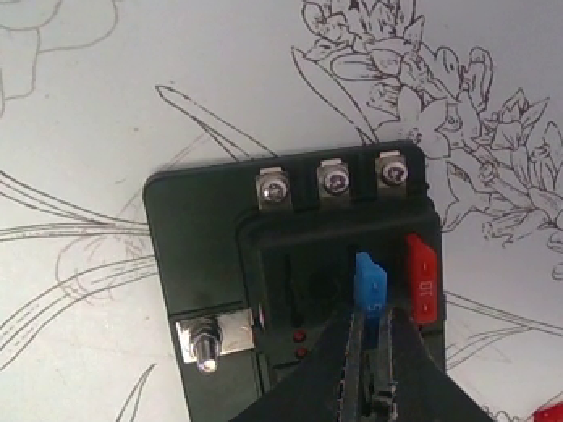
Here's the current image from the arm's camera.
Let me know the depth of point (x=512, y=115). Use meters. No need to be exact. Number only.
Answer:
0.17
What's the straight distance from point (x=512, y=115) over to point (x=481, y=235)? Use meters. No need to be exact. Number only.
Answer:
0.03
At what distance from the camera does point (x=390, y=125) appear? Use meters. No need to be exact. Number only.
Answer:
0.16
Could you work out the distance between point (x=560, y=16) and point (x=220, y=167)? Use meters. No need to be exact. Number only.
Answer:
0.10
